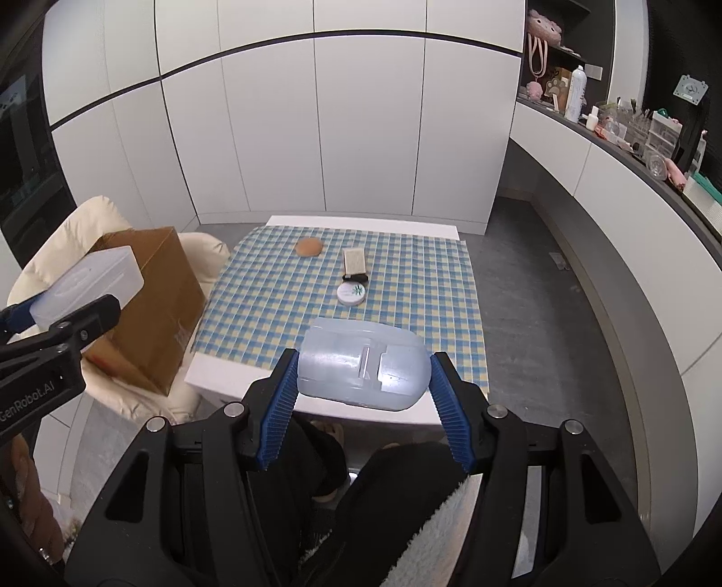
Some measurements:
(1) how far away is point (x=197, y=263) from the camera in this shot
(Unit: cm)
Solution: 63.8
(2) quick q: point (x=215, y=110) farther from cam than the rounded translucent lid seen at (x=363, y=364)? True or false?
Solution: True.
(3) Given 15 cm, is point (x=367, y=358) nearer the camera than that? True or false?
Solution: True.
(4) Guess how far point (x=517, y=294) is from the lens. (Unit: cm)
Solution: 118.9
